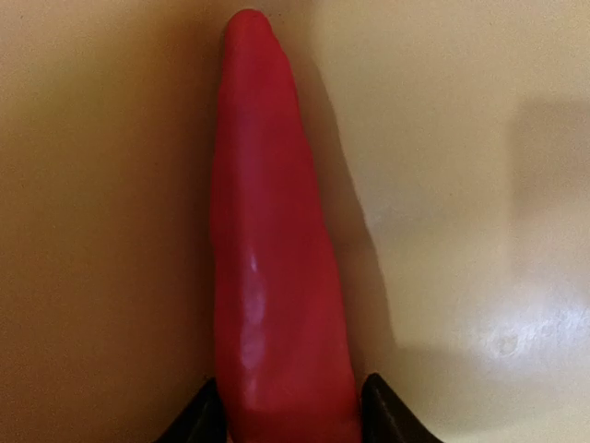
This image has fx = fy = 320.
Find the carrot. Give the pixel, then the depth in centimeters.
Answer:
<276, 277>, 7 centimeters
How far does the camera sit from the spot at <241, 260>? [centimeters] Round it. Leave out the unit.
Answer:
7
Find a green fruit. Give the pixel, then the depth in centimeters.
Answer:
can't see any green fruit
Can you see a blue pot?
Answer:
no
